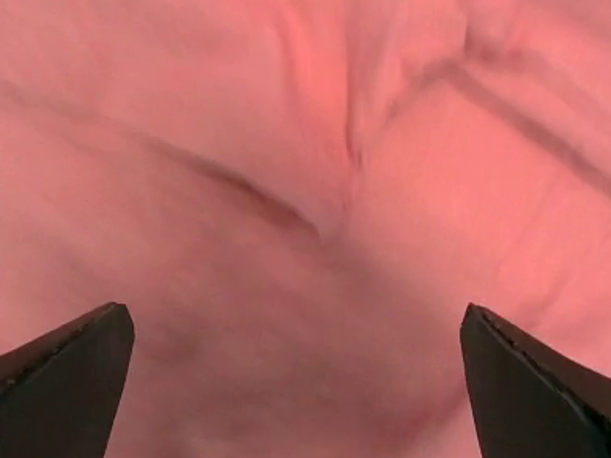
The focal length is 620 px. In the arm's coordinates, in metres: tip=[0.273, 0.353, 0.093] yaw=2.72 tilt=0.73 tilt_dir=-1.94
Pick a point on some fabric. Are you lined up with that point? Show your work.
Fabric: at (292, 54)
Going straight down, the gripper lands at: (313, 265)
Error right in the image ≈ -0.008 m
Error up in the image ≈ 0.073 m
Image right, in the arm's axes = (cos(yaw), sin(yaw)) = (cos(2.72), sin(2.72)) = (-0.912, 0.409)
Image up, in the arm's axes = (-sin(yaw), cos(yaw)) = (-0.409, -0.912)
Move = error right · image right + error up · image up = -0.008 · (-0.912, 0.409) + 0.073 · (-0.409, -0.912) = (-0.023, -0.070) m
Target = tip + move = (0.273, 0.353) + (-0.023, -0.070) = (0.250, 0.283) m
Distance to move = √((-0.023)² + (-0.070)²) = 0.074 m
Lined up (within 0.02 m)? 0.074 ≥ 0.02, so no
